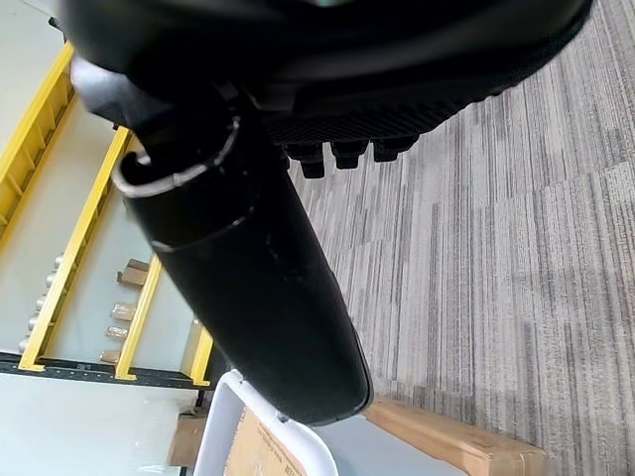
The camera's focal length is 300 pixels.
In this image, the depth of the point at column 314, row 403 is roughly 8 cm.
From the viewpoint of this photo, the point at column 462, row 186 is 83 cm away.
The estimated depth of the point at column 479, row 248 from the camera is 73 cm.
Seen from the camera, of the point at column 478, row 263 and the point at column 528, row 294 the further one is the point at column 478, row 263.
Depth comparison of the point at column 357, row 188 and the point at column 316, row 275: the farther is the point at column 357, row 188.
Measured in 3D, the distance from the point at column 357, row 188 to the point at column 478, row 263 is 64 cm.
